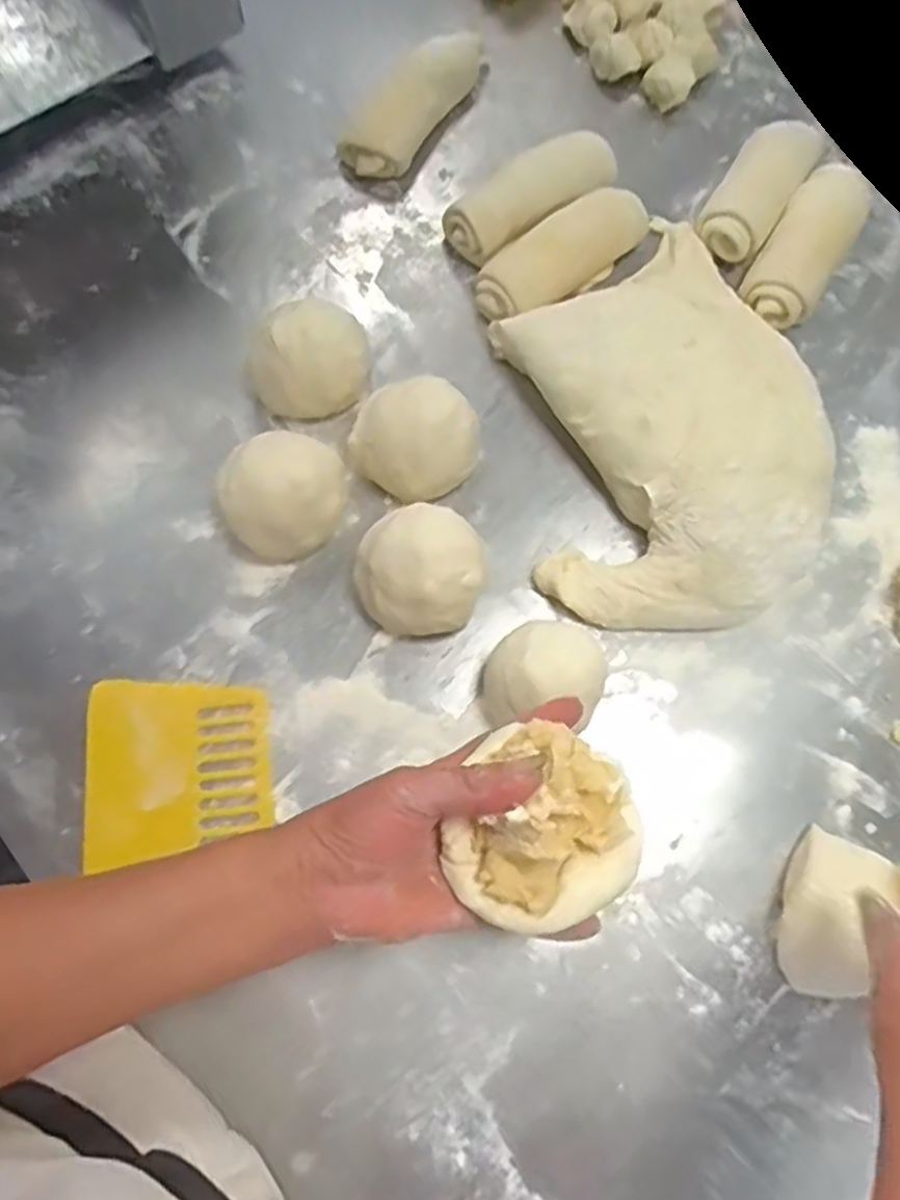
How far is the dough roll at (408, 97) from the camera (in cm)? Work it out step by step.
Edge pixels: (467, 31), (354, 174)
True size ≈ 15.3 cm
Size in pixels = √((467 - 354)² + (174 - 31)²) = 182 px
Focal length ≈ 770 px
Depth = focal length · true size / size in pixels = 770 · 15.3 / 182 = 64.7 cm
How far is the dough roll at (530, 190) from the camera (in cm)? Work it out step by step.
Edge pixels: (448, 243), (607, 142)
True size ≈ 15.1 cm
Size in pixels = √((607 - 448)² + (243 - 142)²) = 188 px
Depth = focal length · true size / size in pixels = 770 · 15.1 / 188 = 61.8 cm
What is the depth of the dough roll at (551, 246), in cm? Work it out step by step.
Edge pixels: (476, 307), (642, 203)
True size ≈ 15.4 cm
Size in pixels = √((642 - 476)² + (307 - 203)²) = 196 px
Depth = focal length · true size / size in pixels = 770 · 15.4 / 196 = 60.5 cm
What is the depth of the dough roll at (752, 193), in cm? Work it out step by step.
Edge pixels: (803, 122), (713, 256)
True size ≈ 13.5 cm
Size in pixels = √((803 - 713)² + (256 - 122)²) = 161 px
Depth = focal length · true size / size in pixels = 770 · 13.5 / 161 = 64.6 cm
